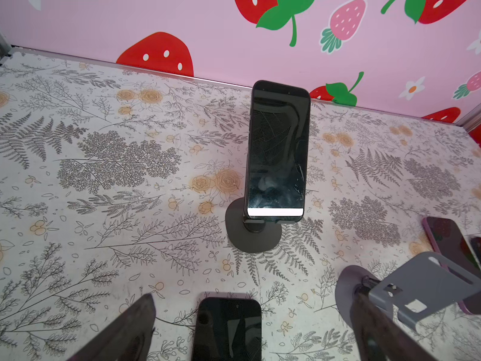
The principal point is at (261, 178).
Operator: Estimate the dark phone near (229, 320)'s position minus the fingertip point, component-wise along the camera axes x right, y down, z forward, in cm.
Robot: [-2.8, 8.4, 12.3]
